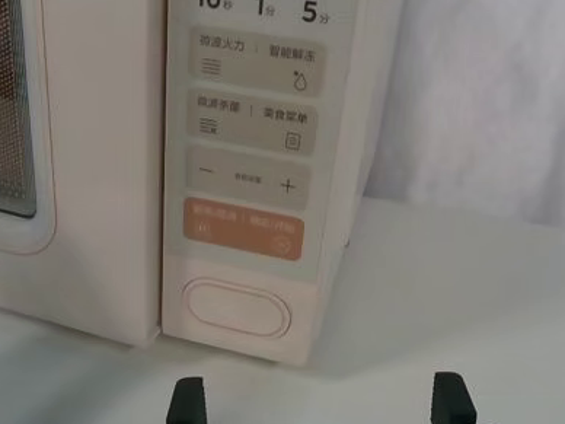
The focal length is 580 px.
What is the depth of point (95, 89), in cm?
26.2
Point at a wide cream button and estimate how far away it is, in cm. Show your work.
Pixel: (238, 309)
Edge pixels: (183, 296), (291, 321)
Span in pixels = sqrt((291 - 183)**2 + (321 - 296)**2) = 111 px
Physical span ~ 5.7 cm
Distance from the camera = focal length * physical span / span in pixels = 580 * 5.7 / 111 = 29.8 cm
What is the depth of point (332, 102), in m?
0.239
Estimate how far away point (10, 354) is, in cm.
30.2
